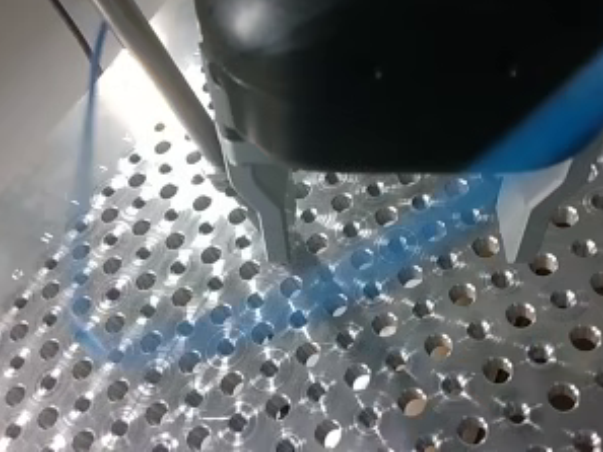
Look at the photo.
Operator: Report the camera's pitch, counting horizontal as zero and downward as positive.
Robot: About 51°
